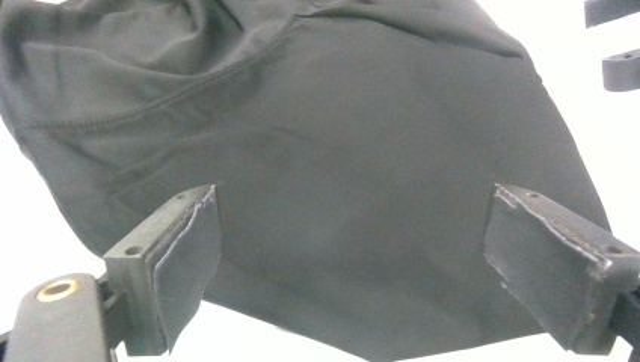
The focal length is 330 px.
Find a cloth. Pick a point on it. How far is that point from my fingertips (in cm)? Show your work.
Where the fingertips would meet: pixel (348, 202), depth: about 11.4 cm
Cloth: pixel (363, 166), depth: about 17.3 cm
Ahead = object depth - fingertip depth = 17.3 - 11.4 = 5.9 cm
Right of the fingertips: about 1.3 cm
Down from the fingertips: about -1.5 cm
Distance = sqrt(ahead^2 + right^2 + down^2) = sqrt(5.9^2 + 1.3^2 + (-1.5)^2) = 6.2 cm
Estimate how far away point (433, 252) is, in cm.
15.0
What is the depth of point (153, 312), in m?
0.064
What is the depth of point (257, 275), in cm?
13.8
